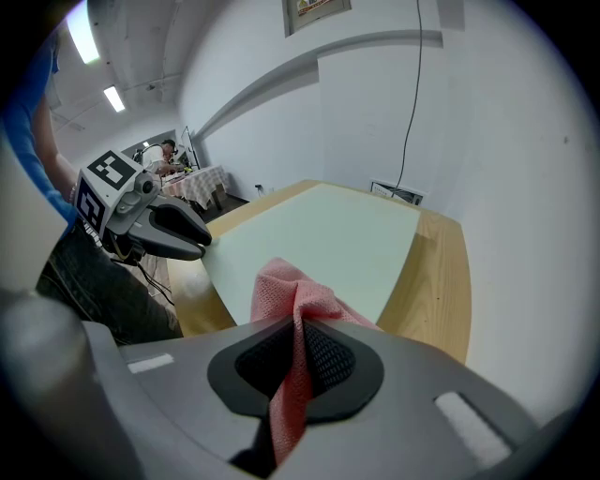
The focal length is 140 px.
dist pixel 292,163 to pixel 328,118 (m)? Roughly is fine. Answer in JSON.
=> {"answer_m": 0.58}
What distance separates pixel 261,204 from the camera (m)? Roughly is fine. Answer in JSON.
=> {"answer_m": 0.44}
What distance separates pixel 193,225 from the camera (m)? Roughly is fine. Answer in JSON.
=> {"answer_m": 0.18}
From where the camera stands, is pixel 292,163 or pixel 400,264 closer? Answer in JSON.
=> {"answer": "pixel 400,264"}
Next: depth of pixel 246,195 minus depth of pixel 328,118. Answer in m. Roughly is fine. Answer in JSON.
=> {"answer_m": 1.53}
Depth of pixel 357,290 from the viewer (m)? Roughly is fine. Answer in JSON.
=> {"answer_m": 0.12}
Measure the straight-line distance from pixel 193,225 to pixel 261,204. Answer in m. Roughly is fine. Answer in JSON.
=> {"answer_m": 0.28}
